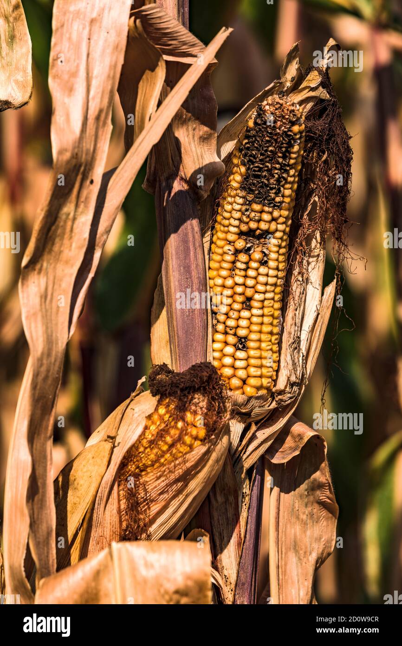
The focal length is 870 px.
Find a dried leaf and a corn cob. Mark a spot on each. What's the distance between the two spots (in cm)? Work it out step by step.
Dried leaf: pixel (287, 410), depth ≈ 53.1 cm
Corn cob: pixel (256, 247), depth ≈ 49.7 cm
Offset in the image plane ≈ 9.9 cm
Depth offset = 53.1 − 49.7 = 3.4 cm
Total distance = √(offset in the image plane² + depth offset²) = √(9.9² + 3.4²) = 10.5 cm
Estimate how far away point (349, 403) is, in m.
0.717
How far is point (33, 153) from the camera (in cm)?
64.9
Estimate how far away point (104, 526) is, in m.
0.478
